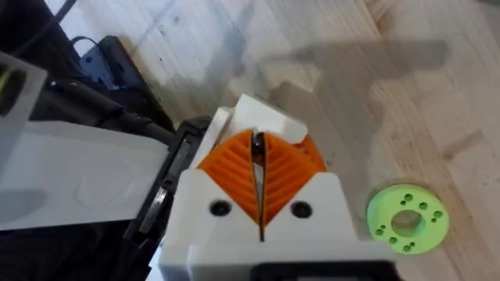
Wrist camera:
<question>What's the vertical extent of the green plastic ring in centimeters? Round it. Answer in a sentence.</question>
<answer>Its top is 2 centimetres up.</answer>
